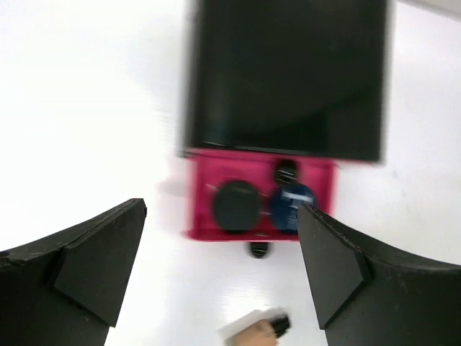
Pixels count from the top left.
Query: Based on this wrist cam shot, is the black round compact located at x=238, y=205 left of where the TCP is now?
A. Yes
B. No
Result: B.
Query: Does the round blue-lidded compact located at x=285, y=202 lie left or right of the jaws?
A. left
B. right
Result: B.
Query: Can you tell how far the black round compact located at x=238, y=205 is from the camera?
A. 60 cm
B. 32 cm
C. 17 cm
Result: B.
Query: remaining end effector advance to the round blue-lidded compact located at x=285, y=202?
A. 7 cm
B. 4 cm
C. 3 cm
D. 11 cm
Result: D.
